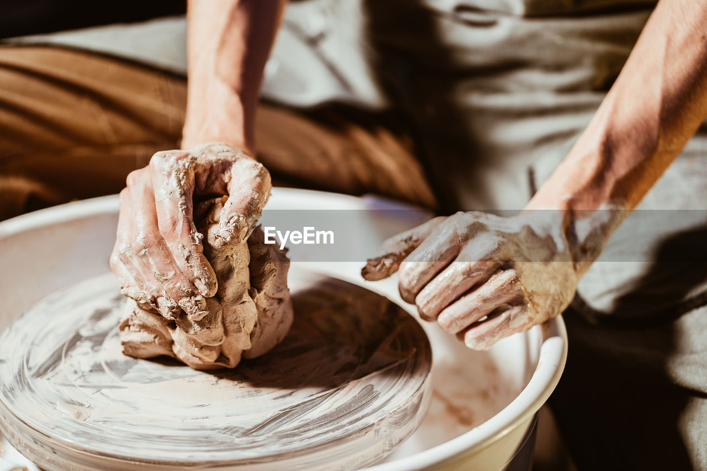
The span of the lump of wet clay from edge to edge is 14.5 cm.
